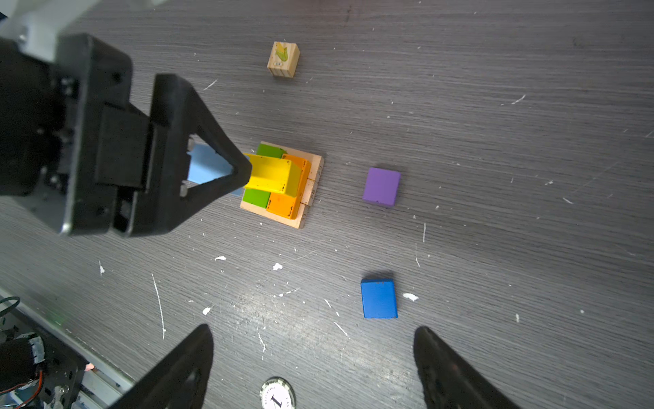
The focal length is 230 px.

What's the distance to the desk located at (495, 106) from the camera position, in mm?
208mm.

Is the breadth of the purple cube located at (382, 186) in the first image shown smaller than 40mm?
Yes.

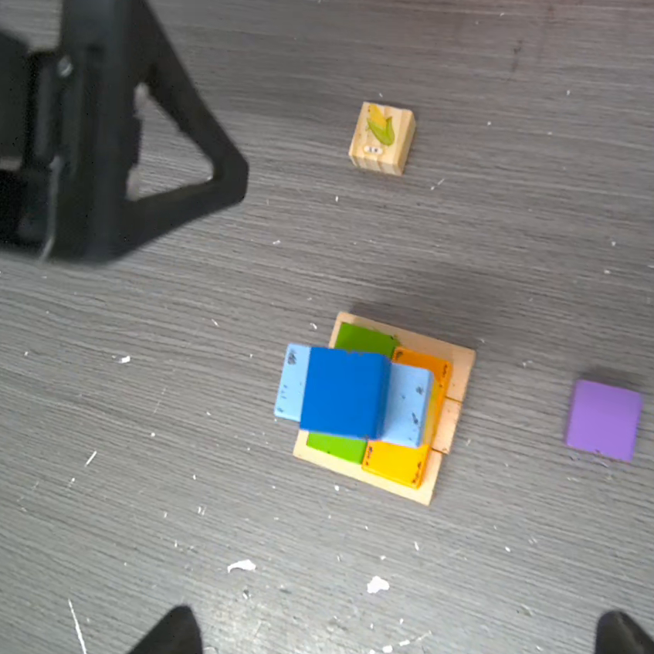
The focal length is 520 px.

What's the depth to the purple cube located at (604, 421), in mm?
240mm.

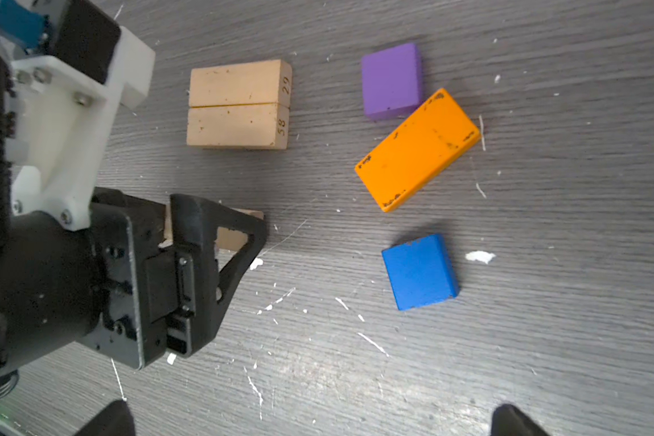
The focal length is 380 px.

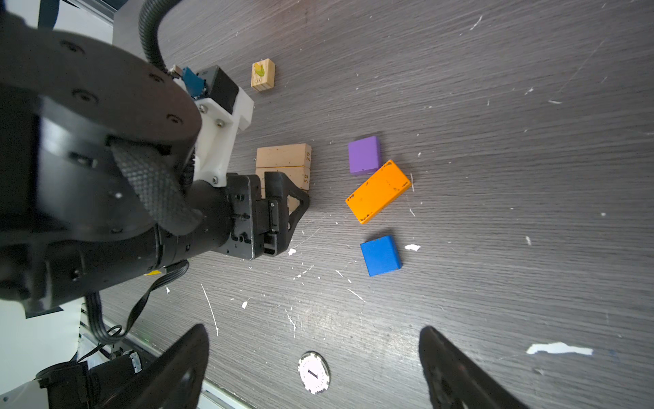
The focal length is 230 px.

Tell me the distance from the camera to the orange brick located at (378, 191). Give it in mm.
218mm.

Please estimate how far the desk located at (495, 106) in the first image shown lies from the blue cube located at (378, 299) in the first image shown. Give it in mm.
197mm.

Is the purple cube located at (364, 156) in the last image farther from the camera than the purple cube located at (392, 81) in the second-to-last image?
Yes.

